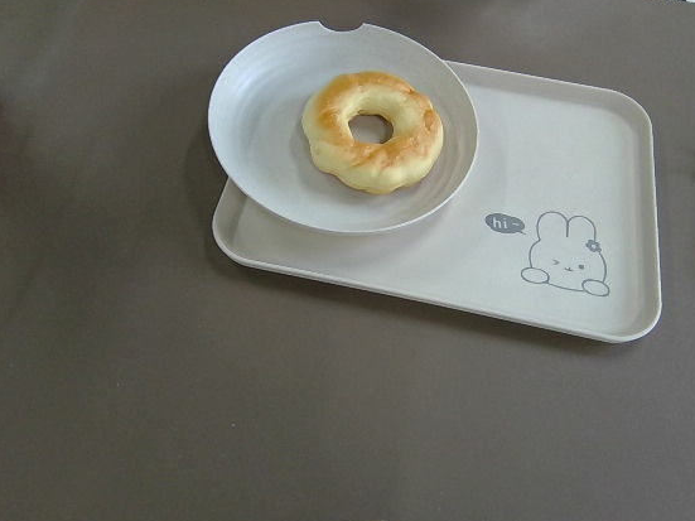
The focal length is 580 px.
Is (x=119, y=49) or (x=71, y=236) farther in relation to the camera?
(x=119, y=49)

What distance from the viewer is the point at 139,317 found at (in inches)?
15.07

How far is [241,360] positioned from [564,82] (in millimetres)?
340

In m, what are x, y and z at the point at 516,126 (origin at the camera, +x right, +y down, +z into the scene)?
(0.135, -0.107, 0.466)

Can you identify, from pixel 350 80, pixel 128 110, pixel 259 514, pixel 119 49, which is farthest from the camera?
pixel 119 49

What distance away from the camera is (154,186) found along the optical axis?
0.431 meters

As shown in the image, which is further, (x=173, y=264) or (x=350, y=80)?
(x=350, y=80)

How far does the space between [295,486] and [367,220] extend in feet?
0.595

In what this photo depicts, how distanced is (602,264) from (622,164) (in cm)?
9.4

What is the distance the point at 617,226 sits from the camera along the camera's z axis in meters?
0.425

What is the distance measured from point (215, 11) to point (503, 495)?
45.5cm

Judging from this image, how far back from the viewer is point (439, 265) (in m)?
0.406

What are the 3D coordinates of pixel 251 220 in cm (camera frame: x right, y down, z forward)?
(-6.9, -2.9, 41.7)

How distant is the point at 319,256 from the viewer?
15.98 inches

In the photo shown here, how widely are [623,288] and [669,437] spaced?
9.9cm

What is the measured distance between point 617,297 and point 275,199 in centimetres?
24.3

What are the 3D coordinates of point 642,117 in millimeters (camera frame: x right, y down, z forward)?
(235, -114, 464)

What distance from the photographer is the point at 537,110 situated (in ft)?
1.557

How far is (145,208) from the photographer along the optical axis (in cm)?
42.2

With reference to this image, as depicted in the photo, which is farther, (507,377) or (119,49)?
(119,49)

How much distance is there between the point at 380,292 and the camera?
391 millimetres

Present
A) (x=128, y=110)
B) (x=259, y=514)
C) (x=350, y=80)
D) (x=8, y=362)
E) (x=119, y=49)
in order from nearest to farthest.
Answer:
(x=259, y=514) < (x=8, y=362) < (x=350, y=80) < (x=128, y=110) < (x=119, y=49)

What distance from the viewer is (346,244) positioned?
41.1 centimetres
